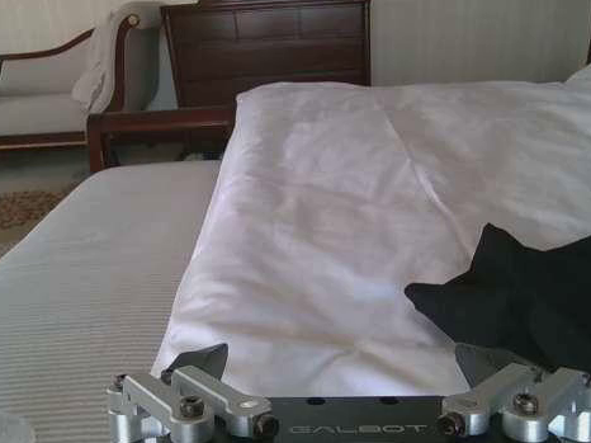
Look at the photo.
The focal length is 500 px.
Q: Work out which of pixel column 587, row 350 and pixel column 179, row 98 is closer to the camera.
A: pixel column 587, row 350
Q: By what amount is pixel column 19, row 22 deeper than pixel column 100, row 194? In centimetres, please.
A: 196
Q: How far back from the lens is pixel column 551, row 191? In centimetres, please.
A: 68
